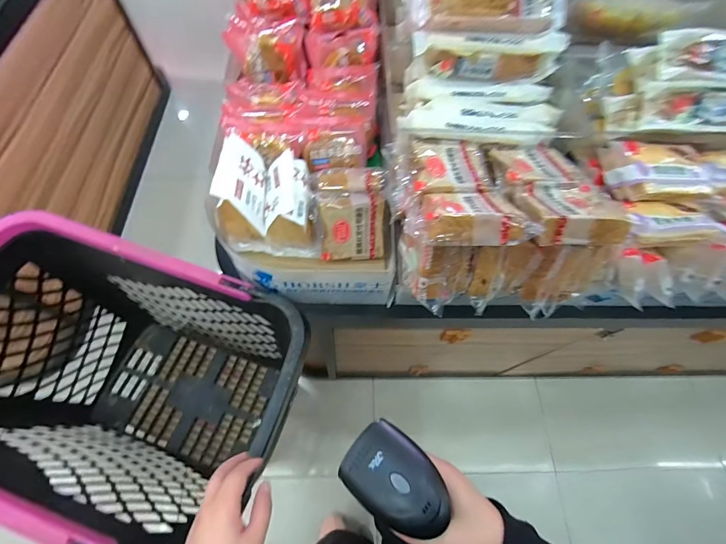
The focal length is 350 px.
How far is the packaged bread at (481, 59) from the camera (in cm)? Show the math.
Endpoints: (412, 48), (565, 50)
Physical size ≈ 25.2 cm
Size in pixels = √((565 - 412)² + (50 - 48)²) = 153 px
Depth = focal length × physical size / size in pixels = 350 × 25.2 / 153 = 57.6 cm
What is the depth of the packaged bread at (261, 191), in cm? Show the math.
Endpoints: (238, 135), (239, 249)
Physical size ≈ 17.9 cm
Size in pixels = √((239 - 238)² + (249 - 135)²) = 114 px
Depth = focal length × physical size / size in pixels = 350 × 17.9 / 114 = 55.0 cm
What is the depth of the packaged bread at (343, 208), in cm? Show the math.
Endpoints: (349, 168), (349, 260)
Physical size ≈ 15.2 cm
Size in pixels = 260 - 168 = 92 px
Depth = focal length × physical size / size in pixels = 350 × 15.2 / 92 = 57.8 cm
